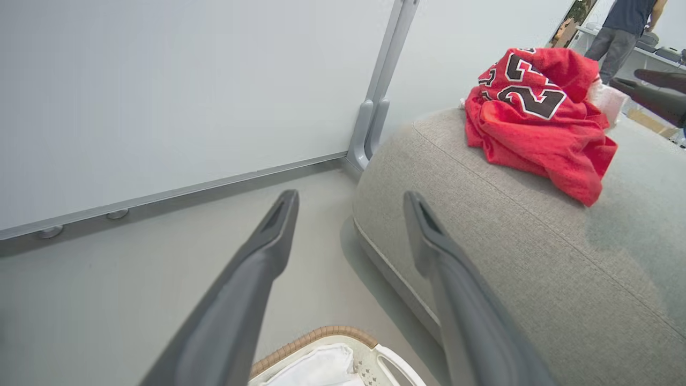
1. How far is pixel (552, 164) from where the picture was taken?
Its depth is about 293 millimetres.
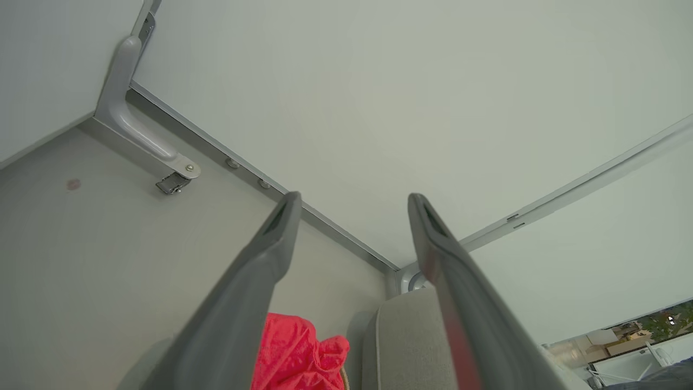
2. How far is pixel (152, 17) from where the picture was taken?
Its depth is about 485 millimetres.
